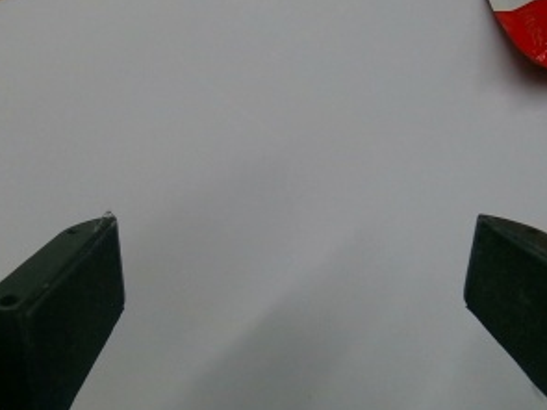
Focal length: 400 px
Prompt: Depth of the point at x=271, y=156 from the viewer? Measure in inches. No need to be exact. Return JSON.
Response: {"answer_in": 8}

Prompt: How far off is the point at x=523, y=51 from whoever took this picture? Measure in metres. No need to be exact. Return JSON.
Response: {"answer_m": 0.20}

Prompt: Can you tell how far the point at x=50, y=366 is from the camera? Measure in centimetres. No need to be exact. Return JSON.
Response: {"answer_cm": 6}

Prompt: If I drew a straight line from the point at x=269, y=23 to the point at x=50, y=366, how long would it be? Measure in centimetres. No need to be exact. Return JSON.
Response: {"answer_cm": 25}

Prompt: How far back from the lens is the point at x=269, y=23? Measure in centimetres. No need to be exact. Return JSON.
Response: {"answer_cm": 27}

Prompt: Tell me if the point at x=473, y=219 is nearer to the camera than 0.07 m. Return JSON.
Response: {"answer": false}

